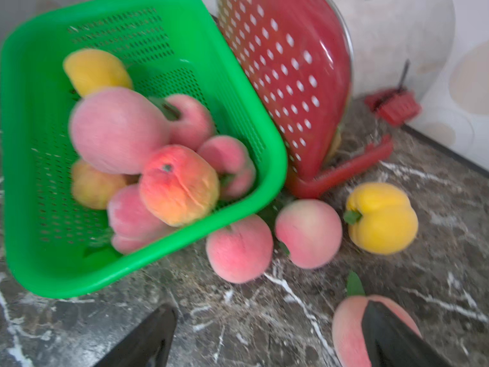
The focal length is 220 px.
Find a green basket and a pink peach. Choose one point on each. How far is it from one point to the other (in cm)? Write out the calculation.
Green basket: at (164, 36), depth ≈ 36.9 cm
Pink peach: at (119, 129), depth ≈ 19.1 cm
Offset across the image ≈ 20.1 cm
Depth offset = 36.9 − 19.1 = 17.8 cm
Total distance = √(offset across the image² + depth offset²) = √(20.1² + 17.8²) = 26.8 cm
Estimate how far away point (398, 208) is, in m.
0.241
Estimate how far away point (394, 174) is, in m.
0.340
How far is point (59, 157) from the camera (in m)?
0.264
